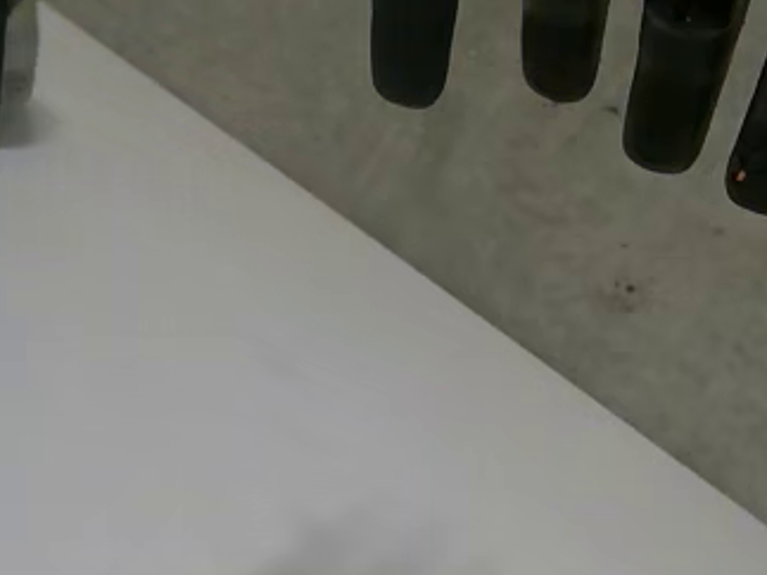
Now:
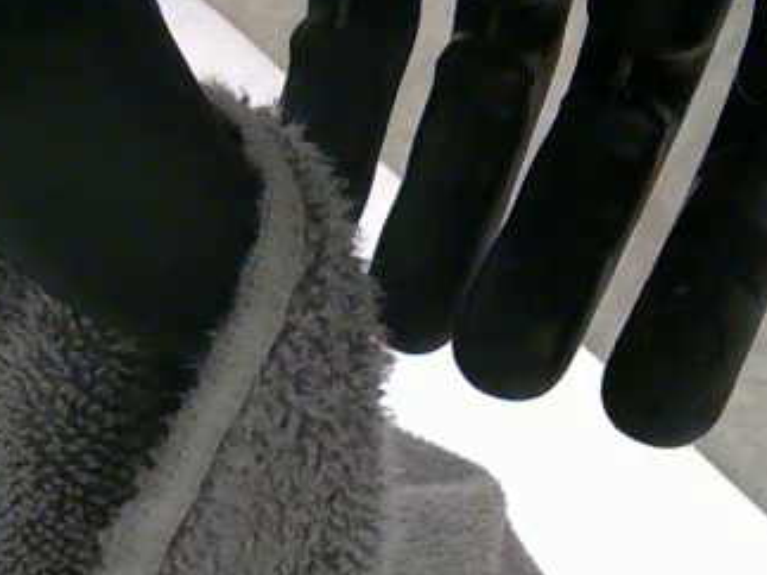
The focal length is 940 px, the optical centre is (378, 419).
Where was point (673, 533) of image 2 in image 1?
[495, 419]
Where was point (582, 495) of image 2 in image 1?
[400, 393]
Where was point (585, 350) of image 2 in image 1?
[385, 249]
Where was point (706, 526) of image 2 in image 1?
[527, 408]
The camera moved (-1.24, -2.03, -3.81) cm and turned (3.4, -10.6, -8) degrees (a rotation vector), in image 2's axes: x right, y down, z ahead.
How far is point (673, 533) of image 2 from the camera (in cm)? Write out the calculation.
Match in image 1: (495, 419)
Lens distortion: small
Without the rotation = (495, 419) rotated by (-3.4, 10.6, 8) degrees = (673, 506)
Parallax in y = 506 − 533 = -27 px
Pixels from centre = 506 − 419 = 87 px
Depth = (focal length × move down − pixels from centre × move ahead) / parallax = (940 × (-2.03) − 87 × (-3.81)) / (-27) = (-1908.2 − (-331.47)) / (-27) = -1576.73 / (-27) = 58.4 cm
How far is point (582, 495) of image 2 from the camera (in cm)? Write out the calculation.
Match in image 1: (400, 393)
Lens distortion: small
Without the rotation = (400, 393) rotated by (-3.4, 10.6, 8) degrees = (576, 465)
Parallax in y = 465 − 495 = -30 px
Pixels from centre = 465 − 419 = 46 px
Depth = (focal length × move down − pixels from centre × move ahead) / parallax = (940 × (-2.03) − 46 × (-3.81)) / (-30) = (-1908.2 − (-175.26)) / (-30) = -1732.94 / (-30) = 57.8 cm
